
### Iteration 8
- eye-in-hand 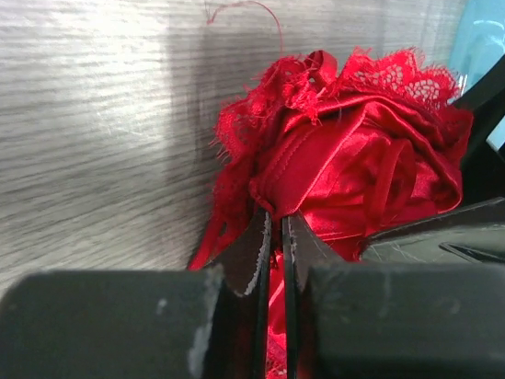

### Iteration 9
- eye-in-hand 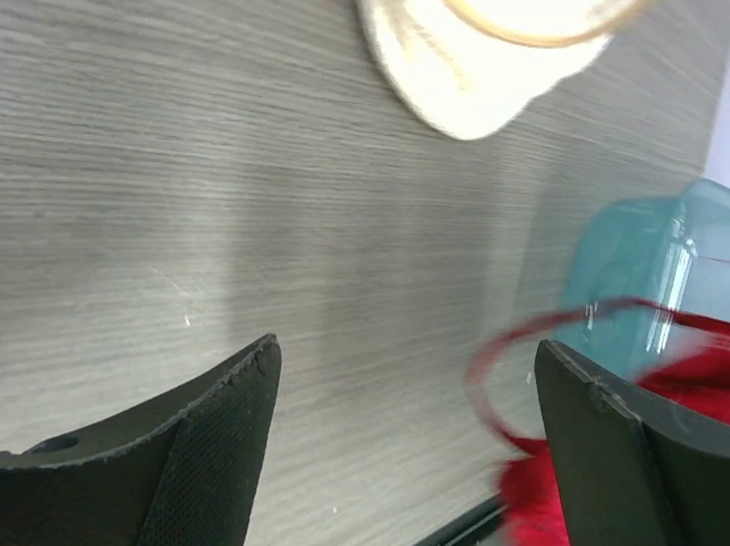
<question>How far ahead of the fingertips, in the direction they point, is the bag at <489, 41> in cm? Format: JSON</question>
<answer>{"value_cm": 13.4}</answer>
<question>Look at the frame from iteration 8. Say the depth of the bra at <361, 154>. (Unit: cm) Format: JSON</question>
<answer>{"value_cm": 14.5}</answer>
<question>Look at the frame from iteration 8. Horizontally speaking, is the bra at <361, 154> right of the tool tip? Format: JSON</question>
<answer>{"value": true}</answer>
